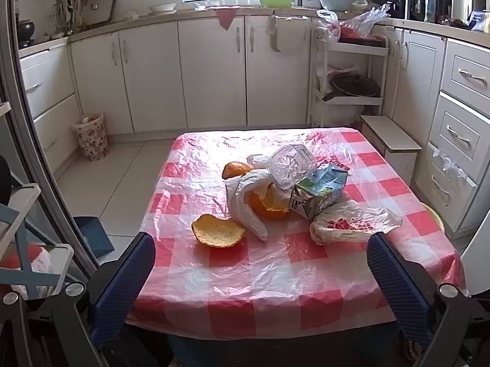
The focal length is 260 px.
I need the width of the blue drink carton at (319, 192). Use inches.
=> 2.7
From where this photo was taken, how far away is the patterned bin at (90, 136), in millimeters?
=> 1333
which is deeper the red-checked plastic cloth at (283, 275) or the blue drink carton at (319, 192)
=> blue drink carton
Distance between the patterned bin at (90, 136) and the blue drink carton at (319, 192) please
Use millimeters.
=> 1449
